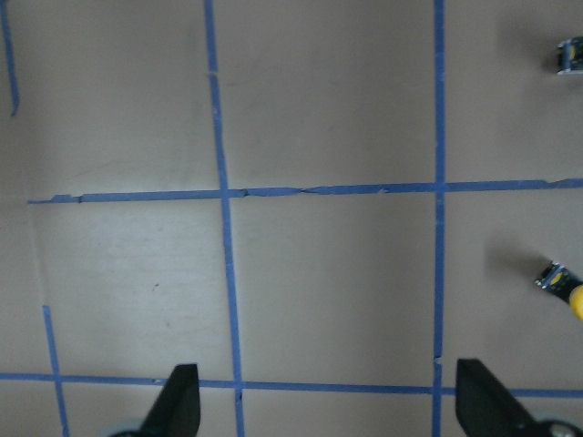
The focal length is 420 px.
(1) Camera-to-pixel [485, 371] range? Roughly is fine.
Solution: 13 centimeters
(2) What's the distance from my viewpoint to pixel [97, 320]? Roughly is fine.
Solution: 53 centimeters
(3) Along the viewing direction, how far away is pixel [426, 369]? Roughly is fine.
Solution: 49 centimeters
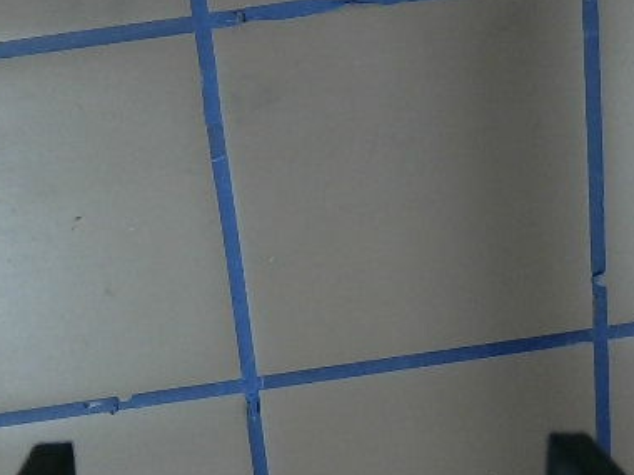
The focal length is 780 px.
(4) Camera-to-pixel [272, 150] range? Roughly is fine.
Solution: 48 centimeters
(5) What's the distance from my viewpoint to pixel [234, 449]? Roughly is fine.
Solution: 54 centimeters
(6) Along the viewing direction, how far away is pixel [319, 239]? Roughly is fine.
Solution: 50 centimeters
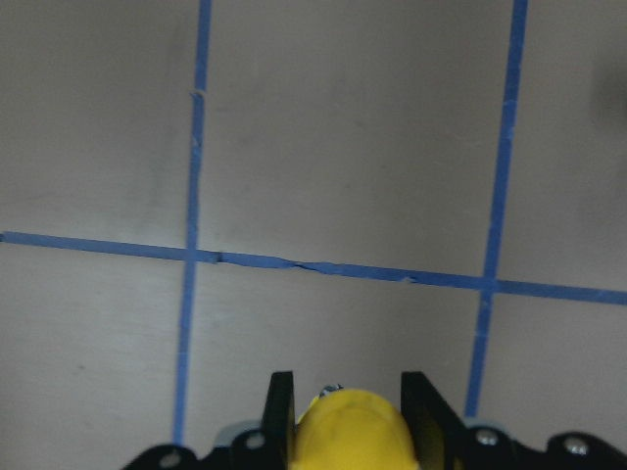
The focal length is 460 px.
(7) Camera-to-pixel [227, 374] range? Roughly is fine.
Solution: 38 centimeters
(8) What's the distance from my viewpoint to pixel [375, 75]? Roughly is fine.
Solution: 34 centimeters
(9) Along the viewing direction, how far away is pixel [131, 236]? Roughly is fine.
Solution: 38 centimeters
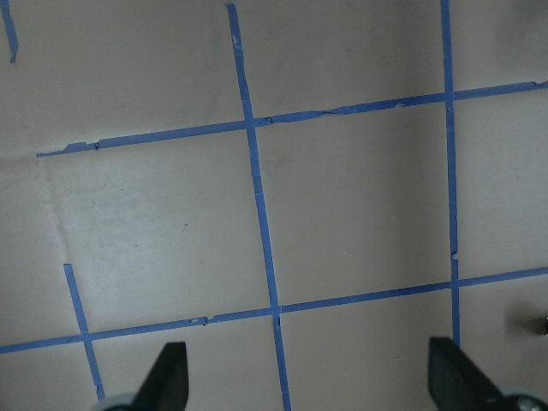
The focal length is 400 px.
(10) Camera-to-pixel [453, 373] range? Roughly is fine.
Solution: 12 centimeters
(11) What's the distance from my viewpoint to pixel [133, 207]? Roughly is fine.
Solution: 48 centimeters
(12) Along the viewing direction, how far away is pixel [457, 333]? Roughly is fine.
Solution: 54 centimeters
